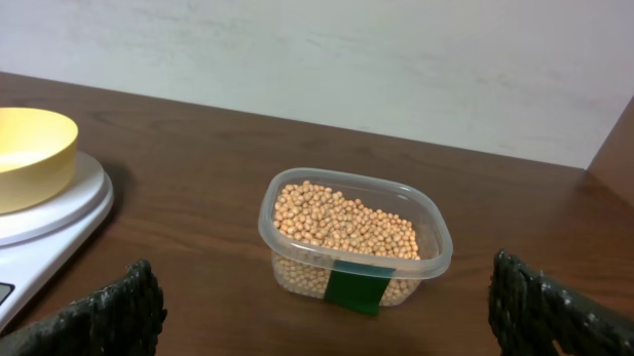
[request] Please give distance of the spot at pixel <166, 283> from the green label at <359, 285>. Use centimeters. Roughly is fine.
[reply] They're about 16 cm apart.
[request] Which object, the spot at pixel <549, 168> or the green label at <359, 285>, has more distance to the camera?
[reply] Looks like the spot at pixel <549, 168>.
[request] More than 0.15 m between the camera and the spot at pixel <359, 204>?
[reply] yes
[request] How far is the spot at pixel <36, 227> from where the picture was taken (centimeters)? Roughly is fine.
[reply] Its depth is about 26 cm.
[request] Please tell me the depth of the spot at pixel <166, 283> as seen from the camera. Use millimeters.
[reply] Close to 281 mm.
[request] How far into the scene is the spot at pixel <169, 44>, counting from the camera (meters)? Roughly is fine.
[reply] Looks like 0.55 m.
